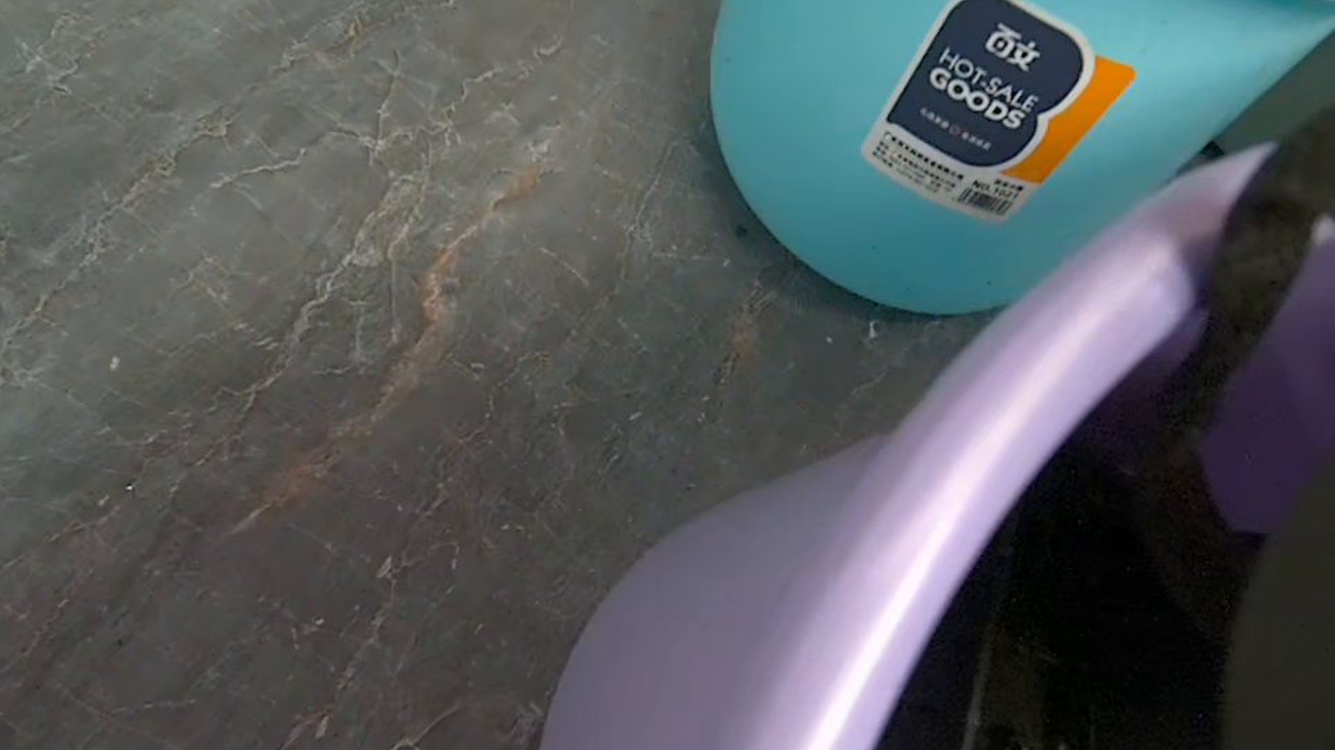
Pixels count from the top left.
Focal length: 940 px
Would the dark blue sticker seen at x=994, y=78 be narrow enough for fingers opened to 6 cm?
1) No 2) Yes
2
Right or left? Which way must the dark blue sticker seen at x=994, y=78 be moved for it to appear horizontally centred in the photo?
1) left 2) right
1
